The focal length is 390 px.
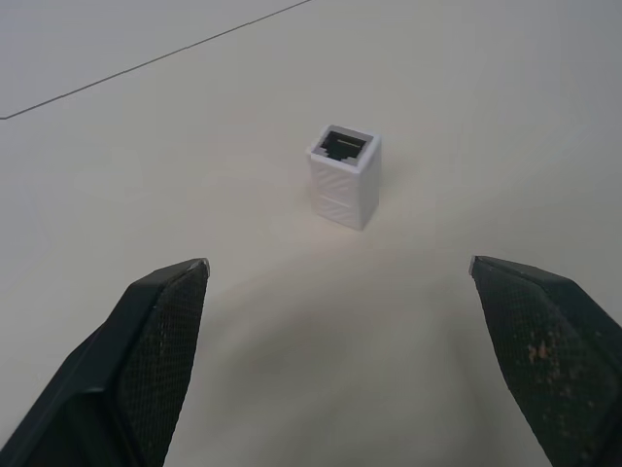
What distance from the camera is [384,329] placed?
11.6 centimetres

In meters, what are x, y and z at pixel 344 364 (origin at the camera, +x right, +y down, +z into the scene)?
(0.009, 0.036, 0.107)

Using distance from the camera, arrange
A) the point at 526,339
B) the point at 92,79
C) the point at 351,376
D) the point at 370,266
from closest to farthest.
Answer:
the point at 526,339 < the point at 351,376 < the point at 370,266 < the point at 92,79

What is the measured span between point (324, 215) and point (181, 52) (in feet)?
0.490

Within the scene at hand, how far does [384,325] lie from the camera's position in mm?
118

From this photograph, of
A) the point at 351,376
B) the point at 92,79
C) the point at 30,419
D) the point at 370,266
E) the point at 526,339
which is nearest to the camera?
the point at 30,419

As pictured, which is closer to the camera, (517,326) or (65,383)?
(65,383)

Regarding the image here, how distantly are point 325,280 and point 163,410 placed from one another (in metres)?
0.075

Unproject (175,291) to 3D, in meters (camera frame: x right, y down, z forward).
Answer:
(-0.027, 0.011, 0.077)

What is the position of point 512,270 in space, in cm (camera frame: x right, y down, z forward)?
(4.3, 0.8, 8.2)

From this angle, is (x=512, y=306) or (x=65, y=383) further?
(x=512, y=306)

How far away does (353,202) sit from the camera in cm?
13.5

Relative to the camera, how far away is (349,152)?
127mm

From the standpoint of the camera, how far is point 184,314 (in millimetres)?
82

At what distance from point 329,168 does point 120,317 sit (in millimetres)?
80

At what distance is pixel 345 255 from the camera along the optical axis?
0.141 metres

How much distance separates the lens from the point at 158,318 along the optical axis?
6.8 centimetres

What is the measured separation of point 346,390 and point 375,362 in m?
0.012

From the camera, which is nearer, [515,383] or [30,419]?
[30,419]

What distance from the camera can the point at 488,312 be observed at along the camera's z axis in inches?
3.60

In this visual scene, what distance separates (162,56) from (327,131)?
0.503ft

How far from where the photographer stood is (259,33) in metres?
0.222

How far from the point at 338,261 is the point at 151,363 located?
8.5 cm
